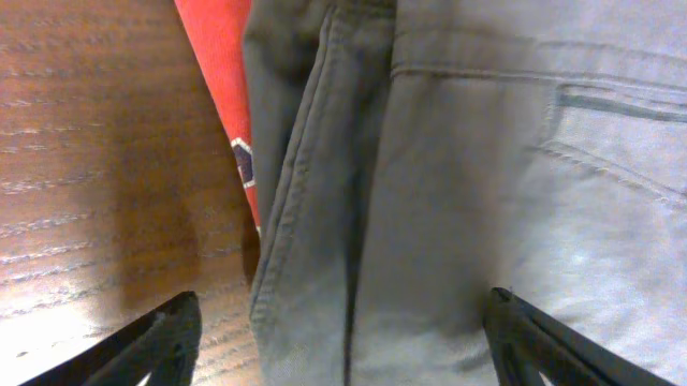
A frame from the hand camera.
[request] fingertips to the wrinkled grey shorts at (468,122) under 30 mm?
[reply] no
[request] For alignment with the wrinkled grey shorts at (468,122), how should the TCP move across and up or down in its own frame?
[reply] 42 mm to the right / 44 mm up
